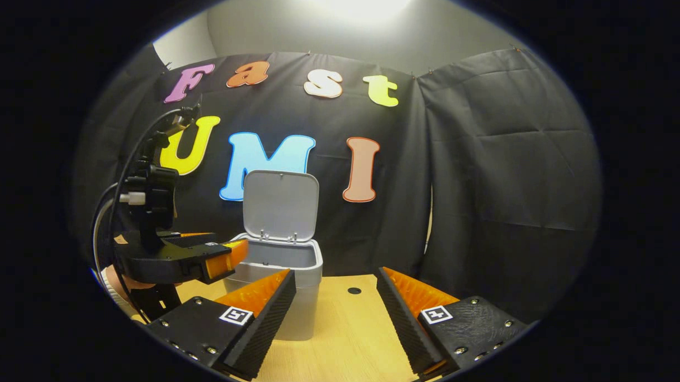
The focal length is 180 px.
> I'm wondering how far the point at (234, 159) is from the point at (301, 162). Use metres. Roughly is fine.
around 0.27 metres
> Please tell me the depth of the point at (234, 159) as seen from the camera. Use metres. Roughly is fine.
around 0.60 metres
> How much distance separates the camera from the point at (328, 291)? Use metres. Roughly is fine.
around 0.60 metres
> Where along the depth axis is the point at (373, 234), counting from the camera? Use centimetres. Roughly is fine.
around 81 centimetres
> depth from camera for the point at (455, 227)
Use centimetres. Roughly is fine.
around 64 centimetres
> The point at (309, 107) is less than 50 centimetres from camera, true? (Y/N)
N
